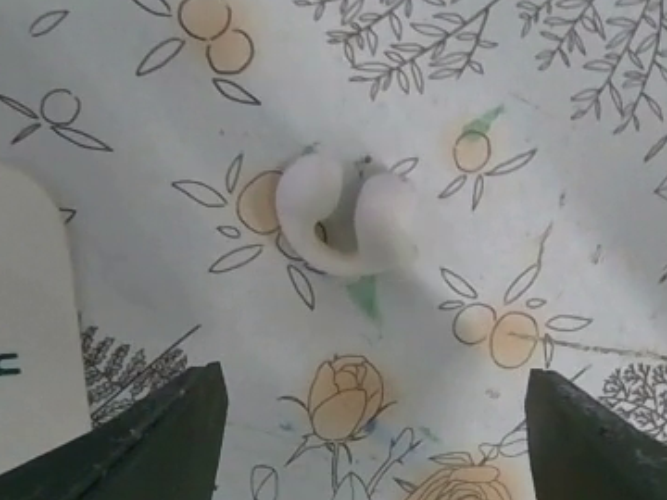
Camera-to-surface at (30, 345) range? (Unit: millimeters) Format: JSON
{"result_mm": 154}
how much behind the surface at (593, 428) is the surface at (215, 191)
(Unit: millimeters) Format: JSON
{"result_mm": 50}
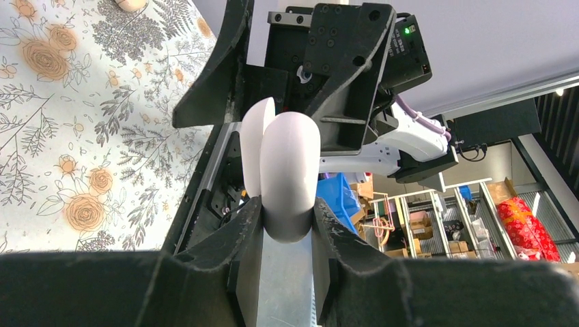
Camera-to-surface at (81, 56) range? (Unit: millimeters) Format: JSON
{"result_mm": 354}
how much behind the surface at (370, 300) is the surface at (45, 18)
(Unit: millimeters) Format: JSON
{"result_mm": 279}
